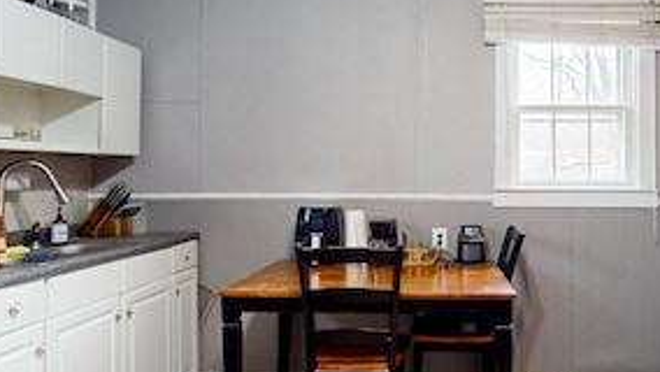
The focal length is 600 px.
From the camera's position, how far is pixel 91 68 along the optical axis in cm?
314

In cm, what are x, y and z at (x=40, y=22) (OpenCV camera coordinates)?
(-119, -70, 276)

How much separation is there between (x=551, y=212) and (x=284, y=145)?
1556 millimetres

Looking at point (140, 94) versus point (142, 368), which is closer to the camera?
point (142, 368)

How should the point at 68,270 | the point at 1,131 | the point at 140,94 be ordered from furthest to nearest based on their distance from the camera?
the point at 140,94 > the point at 1,131 > the point at 68,270

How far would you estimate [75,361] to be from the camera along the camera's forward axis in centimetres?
251

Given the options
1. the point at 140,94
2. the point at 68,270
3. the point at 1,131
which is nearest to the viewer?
the point at 68,270

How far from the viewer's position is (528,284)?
10.6 ft

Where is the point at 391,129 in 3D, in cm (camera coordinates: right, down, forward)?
(37, -33, 337)

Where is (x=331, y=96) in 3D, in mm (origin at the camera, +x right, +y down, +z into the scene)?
(35, -513, 3424)

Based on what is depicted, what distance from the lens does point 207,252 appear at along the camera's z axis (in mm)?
3563

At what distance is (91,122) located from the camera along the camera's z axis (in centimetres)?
327

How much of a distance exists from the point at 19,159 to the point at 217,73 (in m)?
1.04

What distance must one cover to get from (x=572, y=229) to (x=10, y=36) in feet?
9.15

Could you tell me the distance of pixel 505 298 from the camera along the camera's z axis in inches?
91.0

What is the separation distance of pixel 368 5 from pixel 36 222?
202 centimetres

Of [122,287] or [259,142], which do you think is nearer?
[122,287]

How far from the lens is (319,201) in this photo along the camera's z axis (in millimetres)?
3440

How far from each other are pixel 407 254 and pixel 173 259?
120 centimetres

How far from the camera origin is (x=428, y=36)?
10.9 feet

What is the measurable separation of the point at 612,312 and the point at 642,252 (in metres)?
0.38

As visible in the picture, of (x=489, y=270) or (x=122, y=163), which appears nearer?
(x=489, y=270)

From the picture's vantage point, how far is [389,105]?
3.37 metres
